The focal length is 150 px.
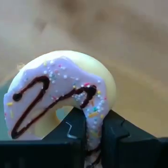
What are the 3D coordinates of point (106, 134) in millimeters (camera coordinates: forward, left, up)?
(74, -11, -24)

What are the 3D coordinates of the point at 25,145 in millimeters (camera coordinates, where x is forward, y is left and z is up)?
(34, 13, -14)

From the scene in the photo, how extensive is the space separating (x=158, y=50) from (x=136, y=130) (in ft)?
0.406

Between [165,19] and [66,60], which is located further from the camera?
[165,19]

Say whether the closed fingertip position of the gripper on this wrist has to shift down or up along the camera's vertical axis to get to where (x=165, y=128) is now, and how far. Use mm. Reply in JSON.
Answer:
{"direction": "down", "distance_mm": 33}

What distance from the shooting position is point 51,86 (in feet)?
0.296

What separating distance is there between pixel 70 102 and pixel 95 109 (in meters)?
0.016

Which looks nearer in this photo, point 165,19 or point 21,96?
point 21,96

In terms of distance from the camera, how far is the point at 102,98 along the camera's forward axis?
82 millimetres

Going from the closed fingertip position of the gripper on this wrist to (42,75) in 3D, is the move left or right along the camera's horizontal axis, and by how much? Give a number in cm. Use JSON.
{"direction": "left", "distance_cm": 3.1}

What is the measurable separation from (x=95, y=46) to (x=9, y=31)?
0.132 metres

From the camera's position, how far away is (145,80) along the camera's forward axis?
0.172 meters

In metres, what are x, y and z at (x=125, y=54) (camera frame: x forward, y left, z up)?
(0.172, -0.046, 0.034)

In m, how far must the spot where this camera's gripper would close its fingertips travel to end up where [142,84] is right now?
0.090

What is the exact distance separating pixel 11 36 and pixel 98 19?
13.2 cm

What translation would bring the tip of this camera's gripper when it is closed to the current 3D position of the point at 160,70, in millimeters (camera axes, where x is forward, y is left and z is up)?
(57, -76, 33)

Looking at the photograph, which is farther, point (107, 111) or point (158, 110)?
point (158, 110)

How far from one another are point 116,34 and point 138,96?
7.5 cm

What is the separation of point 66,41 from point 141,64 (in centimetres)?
9.4

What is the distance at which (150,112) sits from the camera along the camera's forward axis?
177mm

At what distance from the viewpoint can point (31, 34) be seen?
20.7 centimetres

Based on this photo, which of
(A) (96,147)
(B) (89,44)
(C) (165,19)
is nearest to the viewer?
(A) (96,147)

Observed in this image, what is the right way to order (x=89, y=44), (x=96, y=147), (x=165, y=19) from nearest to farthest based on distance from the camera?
(x=96, y=147), (x=165, y=19), (x=89, y=44)

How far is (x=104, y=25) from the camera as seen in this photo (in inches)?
6.87

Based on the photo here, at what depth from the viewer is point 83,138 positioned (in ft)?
0.207

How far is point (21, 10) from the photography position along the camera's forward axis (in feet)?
0.678

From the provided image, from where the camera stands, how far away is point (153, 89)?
0.172 meters
